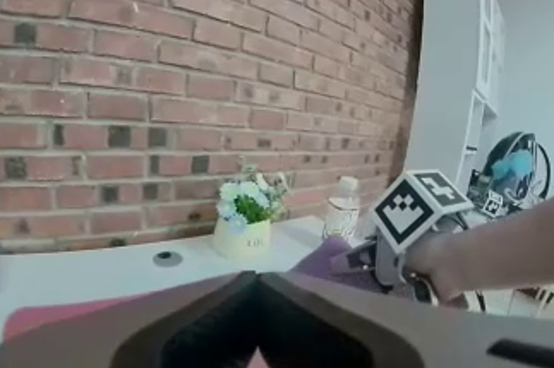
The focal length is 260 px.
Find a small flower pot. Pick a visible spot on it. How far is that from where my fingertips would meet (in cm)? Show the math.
Where the fingertips would meet: pixel (272, 267), depth ≈ 11.0 cm
Small flower pot: pixel (237, 243), depth ≈ 50.6 cm
Forward = object depth − fingertip depth = 50.6 − 11.0 = 39.6 cm
Right of the fingertips ≈ -4.2 cm
Down from the fingertips ≈ 14.0 cm
Total distance = √(forward² + right² + down²) = √(39.6² + (-4.2)² + 14.0²) = 42.2 cm
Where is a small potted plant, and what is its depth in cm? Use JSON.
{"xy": [249, 201], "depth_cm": 48.1}
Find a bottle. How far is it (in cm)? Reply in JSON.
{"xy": [340, 219], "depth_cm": 54.6}
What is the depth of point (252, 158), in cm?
66.4
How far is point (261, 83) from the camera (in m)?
0.632
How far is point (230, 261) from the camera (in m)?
0.503
